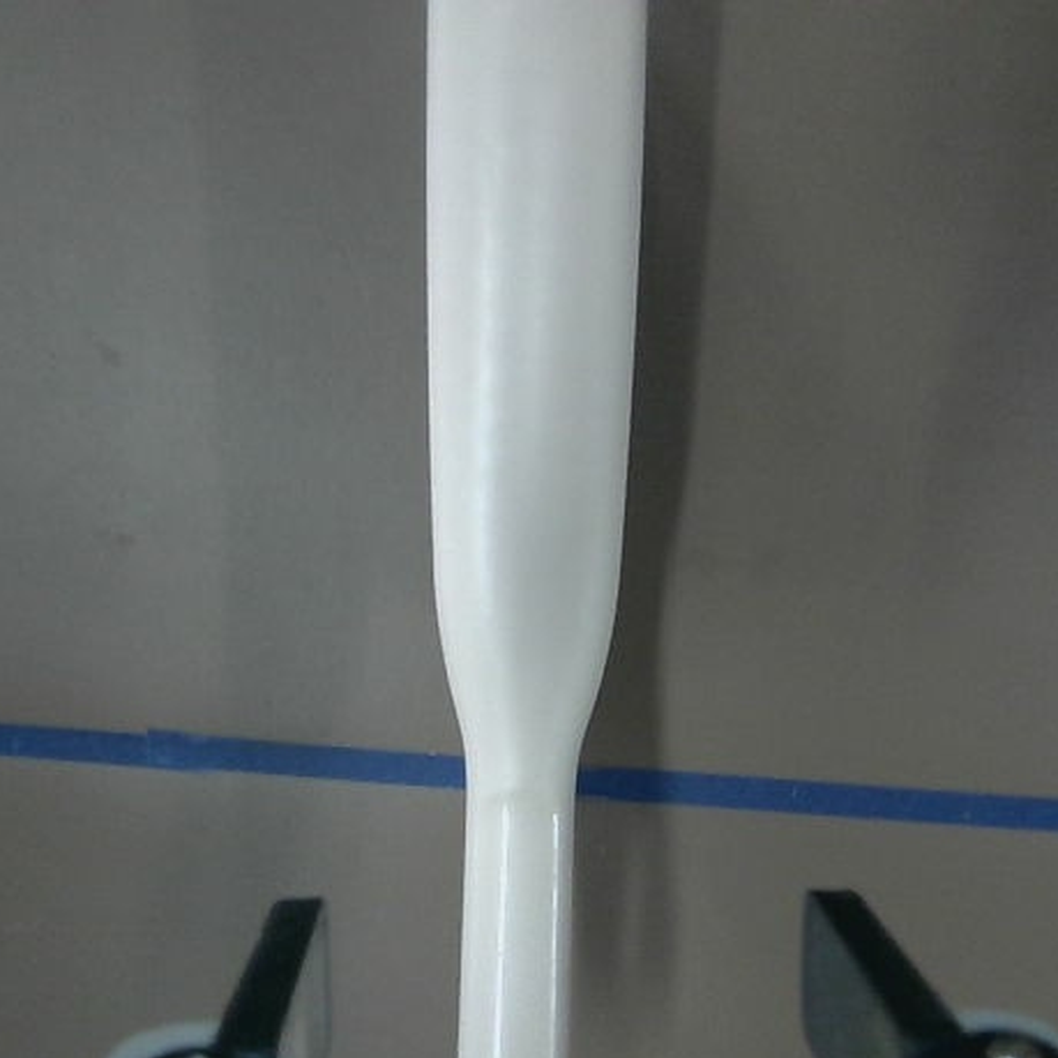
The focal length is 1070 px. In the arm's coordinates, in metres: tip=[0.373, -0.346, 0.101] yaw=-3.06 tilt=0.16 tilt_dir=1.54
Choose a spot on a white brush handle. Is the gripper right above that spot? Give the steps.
White brush handle: at (533, 79)
Spot straight below the gripper: (549, 762)
Error right in the image ≈ -0.003 m
Error up in the image ≈ 0.130 m
Image right, in the arm's axes = (cos(yaw), sin(yaw)) = (cos(-3.06), sin(-3.06)) = (-0.997, -0.082)
Image up, in the arm's axes = (-sin(yaw), cos(yaw)) = (0.082, -0.997)
Move = error right × image right + error up × image up = -0.003 × (-0.997, -0.082) + 0.130 × (0.082, -0.997) = (0.014, -0.129) m
Target = tip + move = (0.373, -0.346) + (0.014, -0.129) = (0.387, -0.475) m
Distance to move = √(0.014² + (-0.129)²) = 0.130 m
Lined up (within 0.02 m)? 0.130 ≥ 0.02, so no
